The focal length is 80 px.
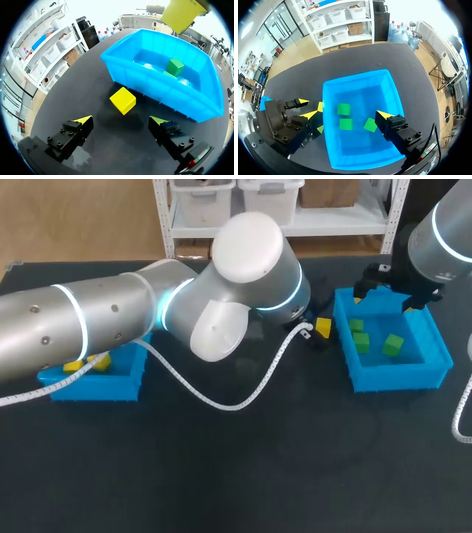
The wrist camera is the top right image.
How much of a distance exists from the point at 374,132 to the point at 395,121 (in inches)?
5.69

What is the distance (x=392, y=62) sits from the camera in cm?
26.2

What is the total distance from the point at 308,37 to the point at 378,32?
2591 millimetres

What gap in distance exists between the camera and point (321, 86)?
0.28m

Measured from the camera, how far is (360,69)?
274 millimetres

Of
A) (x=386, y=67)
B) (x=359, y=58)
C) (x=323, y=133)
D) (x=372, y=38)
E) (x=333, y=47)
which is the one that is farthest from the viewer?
(x=333, y=47)

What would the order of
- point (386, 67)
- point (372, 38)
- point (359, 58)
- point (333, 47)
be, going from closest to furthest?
point (386, 67), point (359, 58), point (372, 38), point (333, 47)

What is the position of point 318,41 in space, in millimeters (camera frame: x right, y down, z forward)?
(-667, -918, 1311)

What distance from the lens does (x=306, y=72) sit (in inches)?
12.88

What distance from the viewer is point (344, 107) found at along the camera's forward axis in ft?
0.63

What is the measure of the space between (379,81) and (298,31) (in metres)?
3.67

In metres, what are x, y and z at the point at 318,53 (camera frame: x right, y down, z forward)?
(-0.730, -0.722, 1.564)

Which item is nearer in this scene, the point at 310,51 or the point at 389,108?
the point at 389,108

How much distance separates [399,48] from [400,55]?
0.05 m

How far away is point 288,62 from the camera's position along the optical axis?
5.947 feet

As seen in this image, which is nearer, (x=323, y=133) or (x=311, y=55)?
(x=323, y=133)

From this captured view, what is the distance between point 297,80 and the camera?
0.32 m

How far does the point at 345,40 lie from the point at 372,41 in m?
0.55

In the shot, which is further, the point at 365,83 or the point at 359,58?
the point at 359,58

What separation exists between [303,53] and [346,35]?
1370 mm

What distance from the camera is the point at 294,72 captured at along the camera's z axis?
35.3cm

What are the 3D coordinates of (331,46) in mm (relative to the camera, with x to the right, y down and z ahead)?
(-384, -766, 1359)

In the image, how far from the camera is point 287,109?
0.523 feet
